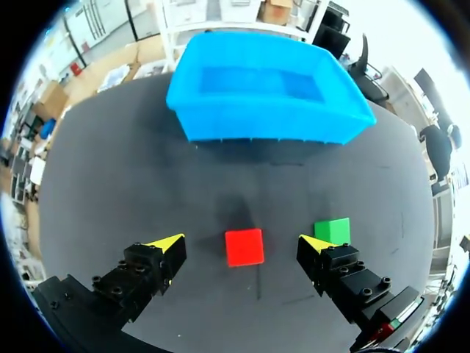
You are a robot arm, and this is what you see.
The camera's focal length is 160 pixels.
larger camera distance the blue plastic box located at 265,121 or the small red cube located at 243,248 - the blue plastic box
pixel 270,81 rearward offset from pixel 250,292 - 8.2 centimetres
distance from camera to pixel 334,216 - 16.1 centimetres
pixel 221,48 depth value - 17.4 centimetres
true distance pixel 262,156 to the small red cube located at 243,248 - 10.2 centimetres
